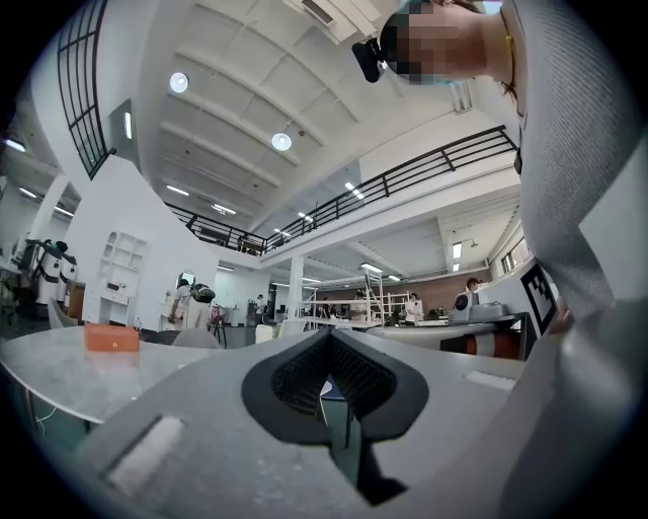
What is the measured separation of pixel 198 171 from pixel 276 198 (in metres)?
3.67

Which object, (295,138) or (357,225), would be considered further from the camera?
(295,138)

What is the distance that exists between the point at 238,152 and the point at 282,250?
14.312 feet

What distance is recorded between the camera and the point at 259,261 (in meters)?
5.68

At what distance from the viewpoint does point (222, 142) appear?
4250 mm

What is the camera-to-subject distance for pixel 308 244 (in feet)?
12.87

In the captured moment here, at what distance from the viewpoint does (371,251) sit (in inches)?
164.62

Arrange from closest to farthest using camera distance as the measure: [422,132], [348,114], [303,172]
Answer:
[422,132]
[348,114]
[303,172]

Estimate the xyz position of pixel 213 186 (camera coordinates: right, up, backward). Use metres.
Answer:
(-5.387, 3.243, -5.948)

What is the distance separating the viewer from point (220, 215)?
7.53 meters

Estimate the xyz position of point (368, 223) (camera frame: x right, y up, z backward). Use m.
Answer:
(0.792, 0.586, -2.836)

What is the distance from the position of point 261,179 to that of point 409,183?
600.8 centimetres

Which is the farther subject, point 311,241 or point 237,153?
point 237,153

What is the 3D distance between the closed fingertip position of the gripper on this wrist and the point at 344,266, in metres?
5.78

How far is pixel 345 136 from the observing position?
4123 millimetres

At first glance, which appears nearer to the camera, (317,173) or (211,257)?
(211,257)

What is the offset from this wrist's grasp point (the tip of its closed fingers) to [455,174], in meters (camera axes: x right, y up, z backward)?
(2.011, 1.301, -1.712)

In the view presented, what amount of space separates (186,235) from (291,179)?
4.40m

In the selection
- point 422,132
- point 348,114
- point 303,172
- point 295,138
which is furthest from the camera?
point 303,172

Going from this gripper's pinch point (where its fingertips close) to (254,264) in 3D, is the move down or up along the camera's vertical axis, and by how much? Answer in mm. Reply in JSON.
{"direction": "down", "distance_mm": 325}

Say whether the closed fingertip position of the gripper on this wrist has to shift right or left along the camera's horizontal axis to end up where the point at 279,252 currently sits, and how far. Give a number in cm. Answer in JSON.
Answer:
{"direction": "left", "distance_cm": 148.7}

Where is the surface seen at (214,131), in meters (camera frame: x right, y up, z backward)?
(-3.940, 4.316, -3.759)

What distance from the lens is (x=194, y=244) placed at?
2968 mm

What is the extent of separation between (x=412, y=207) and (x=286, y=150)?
5004 millimetres

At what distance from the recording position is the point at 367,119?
3.65m

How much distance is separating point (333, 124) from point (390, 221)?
399.4cm

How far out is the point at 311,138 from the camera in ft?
14.78
